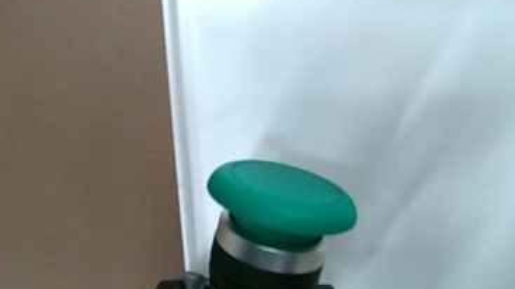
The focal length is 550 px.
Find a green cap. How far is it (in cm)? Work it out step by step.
Location: (282, 206)
Edges: (209, 192), (356, 221)
Apparent span = √((356 - 209)² + (221 - 192)²) = 150 px
True span ≈ 3.8 cm
Depth = focal length × true span / apparent span = 550 × 3.8 / 150 = 13.9 cm
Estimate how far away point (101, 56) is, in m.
0.26
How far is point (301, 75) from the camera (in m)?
0.19
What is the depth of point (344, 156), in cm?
19.6
